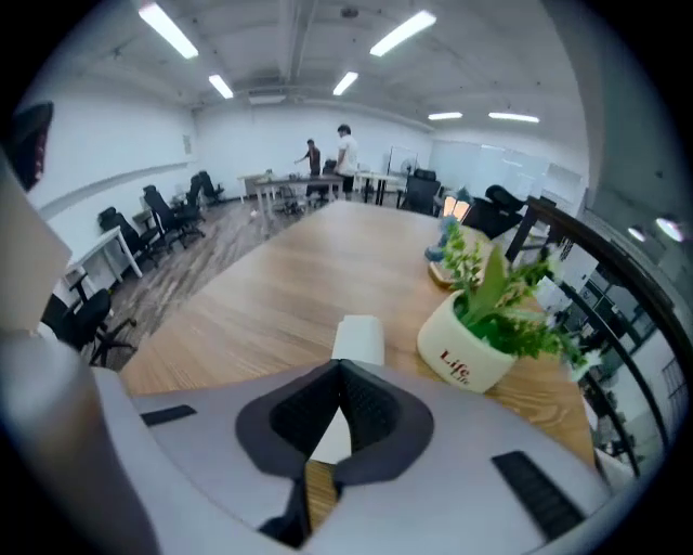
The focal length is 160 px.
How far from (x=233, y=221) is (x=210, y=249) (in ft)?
3.941

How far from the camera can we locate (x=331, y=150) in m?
4.293

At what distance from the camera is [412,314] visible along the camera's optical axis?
286 mm

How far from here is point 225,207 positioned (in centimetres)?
378.2

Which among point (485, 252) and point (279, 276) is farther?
point (485, 252)

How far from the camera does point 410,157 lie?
4.769 meters

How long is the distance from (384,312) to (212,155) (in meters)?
6.378

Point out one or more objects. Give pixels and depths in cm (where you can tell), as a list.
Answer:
- white pot (465,352): 15.7 cm
- case (358,338)

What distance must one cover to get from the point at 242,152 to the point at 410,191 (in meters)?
4.994

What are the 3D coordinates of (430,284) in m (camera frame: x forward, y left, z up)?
(0.354, -0.201, -0.013)

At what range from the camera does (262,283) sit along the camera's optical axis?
0.327 metres

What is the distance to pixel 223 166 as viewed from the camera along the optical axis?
374.2 centimetres

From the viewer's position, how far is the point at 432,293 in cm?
33.2

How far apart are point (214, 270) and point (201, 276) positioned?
0.537 ft

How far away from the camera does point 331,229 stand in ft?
1.809

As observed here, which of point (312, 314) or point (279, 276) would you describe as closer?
point (312, 314)

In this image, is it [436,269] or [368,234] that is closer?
[436,269]

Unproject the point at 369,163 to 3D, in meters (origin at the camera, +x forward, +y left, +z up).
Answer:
(4.766, -0.866, 3.873)
